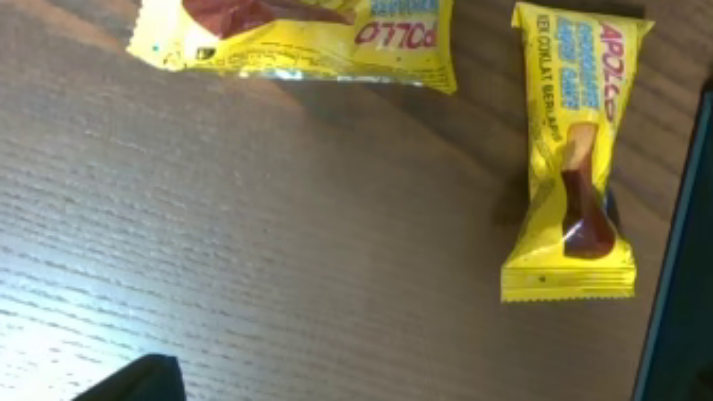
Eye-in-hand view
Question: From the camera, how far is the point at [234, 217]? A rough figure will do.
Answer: about 24 cm

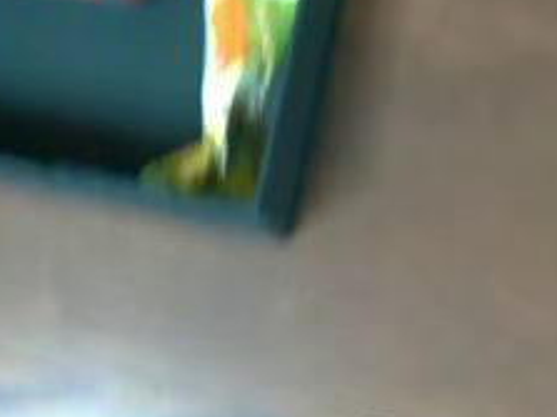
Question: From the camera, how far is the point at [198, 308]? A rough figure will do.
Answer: about 36 cm

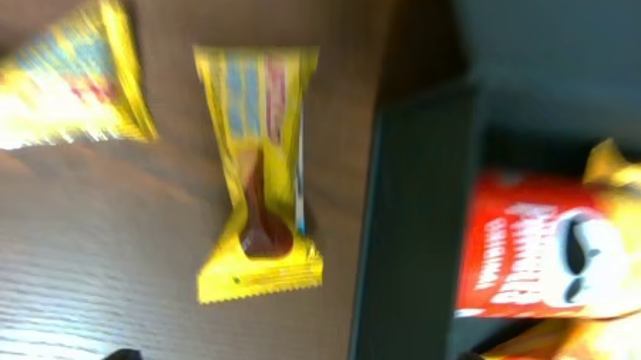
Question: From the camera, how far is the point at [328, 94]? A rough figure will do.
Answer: about 23 cm

